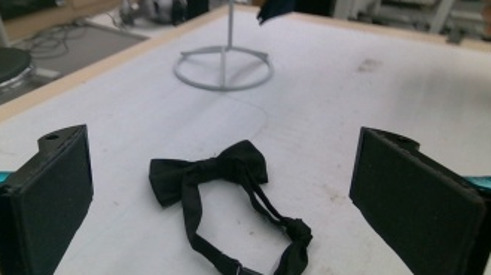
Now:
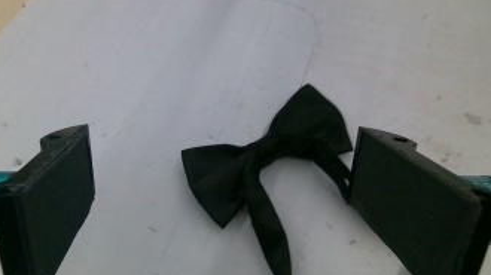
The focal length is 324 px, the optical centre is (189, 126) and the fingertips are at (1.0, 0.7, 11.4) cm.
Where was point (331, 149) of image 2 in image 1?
[250, 177]
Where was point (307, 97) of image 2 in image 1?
[243, 146]
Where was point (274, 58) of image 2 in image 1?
[233, 129]
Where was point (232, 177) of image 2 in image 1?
[177, 177]
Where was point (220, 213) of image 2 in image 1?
[163, 195]
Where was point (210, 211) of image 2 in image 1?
[157, 194]
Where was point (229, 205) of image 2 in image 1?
[171, 194]
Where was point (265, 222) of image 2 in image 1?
[191, 207]
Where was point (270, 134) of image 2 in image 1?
[212, 158]
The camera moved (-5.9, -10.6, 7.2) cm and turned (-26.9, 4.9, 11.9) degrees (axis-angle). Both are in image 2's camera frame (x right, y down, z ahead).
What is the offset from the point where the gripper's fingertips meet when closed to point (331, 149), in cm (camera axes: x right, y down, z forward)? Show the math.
Same point in image 1: (250, 177)
Lens distortion: small
Without the rotation = (250, 177) rotated by (26.9, -4.9, -11.9) degrees = (217, 11)
Shift in y = 11 - 149 = -138 px
Pixels from centre = 11 - 126 = -115 px
Depth = (focal length * move down - pixels from centre * move ahead) / shift = (324 * (-10.6) - (-115) * 7.2) / (-138) = (-3434.4 - (-828)) / (-138) = -2606.4 / (-138) = 18.9 cm
Right of the camera = (x - centre x) * depth / focal length = (331 - 189) * 18.9 / 324 = 8.3 cm
Down from the camera = (y - centre y) * depth / focal length = (149 - 126) * 18.9 / 324 = 1.3 cm
From the fingertips = (right, down, depth) - fingertips = (8.3, 1.3, 18.9) - (1.0, 0.7, 11.4) = (7.3, 0.6, 7.5) cm
Is that point where the fingertips would close? no
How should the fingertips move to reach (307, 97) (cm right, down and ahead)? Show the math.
Same point in image 1: (243, 146)
Lens distortion: small
Without the rotation = (243, 146) rotated by (26.9, -4.9, -11.9) degrees = (205, -22)
Shift in y = -22 - 97 = -119 px
Pixels from centre = -22 - 126 = -148 px
Depth = (focal length * move down - pixels from centre * move ahead) / shift = (324 * (-10.6) - (-148) * 7.2) / (-119) = (-3434.4 - (-1065.6)) / (-119) = -2368.8 / (-119) = 19.9 cm
Right of the camera = (x - centre x) * depth / focal length = (307 - 189) * 19.9 / 324 = 7.2 cm
Down from the camera = (y - centre y) * depth / focal length = (97 - 126) * 19.9 / 324 = -1.8 cm
From the fingertips = (right, down, depth) - fingertips = (7.2, -1.8, 19.9) - (1.0, 0.7, 11.4) = (6.2, -2.5, 8.5) cm
Is that point where the fingertips would close? no
